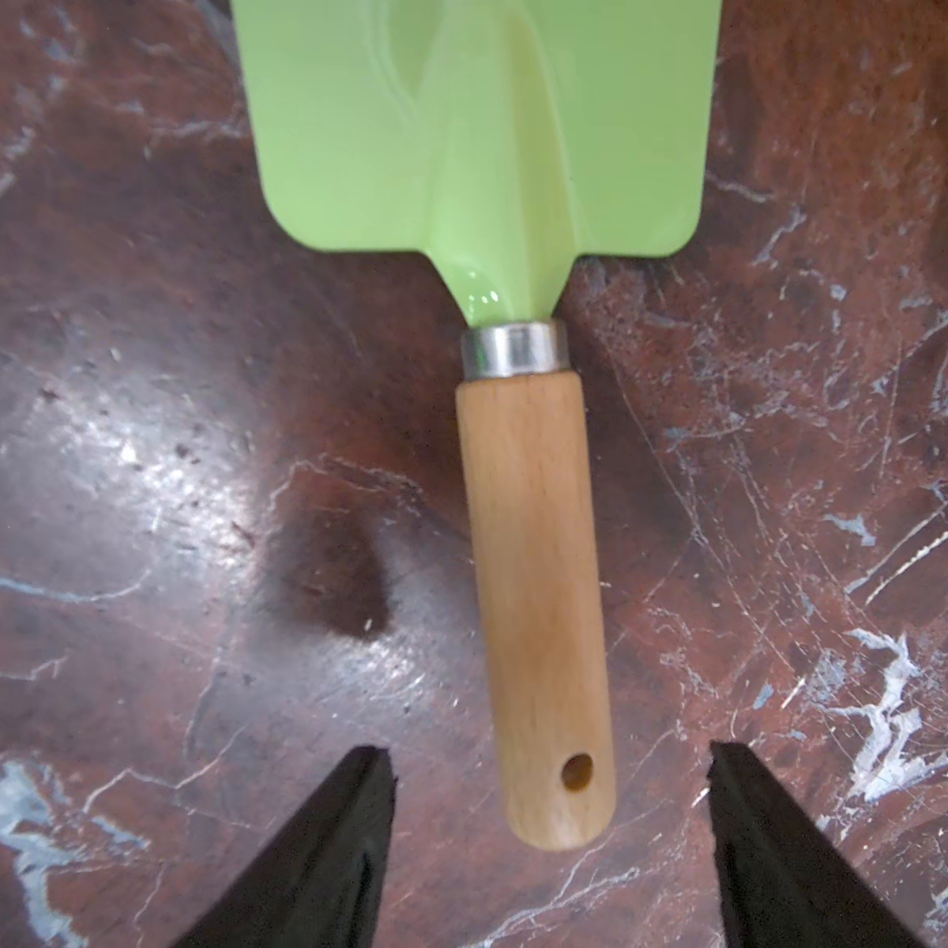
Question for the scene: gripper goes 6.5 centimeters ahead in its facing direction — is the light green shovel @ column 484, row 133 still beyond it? No
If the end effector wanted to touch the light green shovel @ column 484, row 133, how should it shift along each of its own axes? 1.0 centimeters left; 9.5 centimeters up; 3.4 centimeters forward
